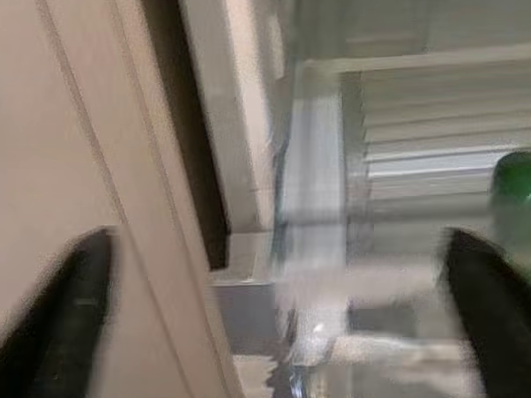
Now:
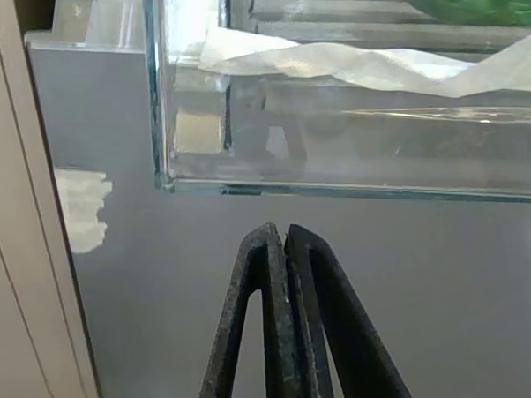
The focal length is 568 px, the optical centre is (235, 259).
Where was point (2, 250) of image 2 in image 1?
[188, 385]
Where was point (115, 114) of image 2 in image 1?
[277, 322]
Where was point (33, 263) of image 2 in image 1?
[212, 394]
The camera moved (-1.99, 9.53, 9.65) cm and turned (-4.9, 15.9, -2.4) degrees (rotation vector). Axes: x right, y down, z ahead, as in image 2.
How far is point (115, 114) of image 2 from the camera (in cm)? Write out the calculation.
Match in image 1: (277, 322)
Lens distortion: small
With the camera's turn undone = (277, 322) rotated by (4.9, -15.9, 2.4) degrees = (116, 272)
Disparity in y = 272 - 114 = 158 px
Pixels from centre = 272 - 259 = 13 px
Depth = (focal length × move down - pixels from centre × move ahead) / disparity = (568 × 9.53 - 13 × 9.65) / 158 = (5413.04 - 125.45) / 158 = 5287.59 / 158 = 33.5 cm
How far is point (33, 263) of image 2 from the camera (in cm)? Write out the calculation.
Match in image 1: (212, 394)
Lens distortion: small
With the camera's turn undone = (212, 394) rotated by (4.9, -15.9, 2.4) degrees = (45, 344)
Disparity in y = 344 - 263 = 81 px
Pixels from centre = 344 - 259 = 85 px
Depth = (focal length × move down - pixels from centre × move ahead) / disparity = (568 × 9.53 - 85 × 9.65) / 81 = (5413.04 - 820.25) / 81 = 4592.79 / 81 = 56.7 cm
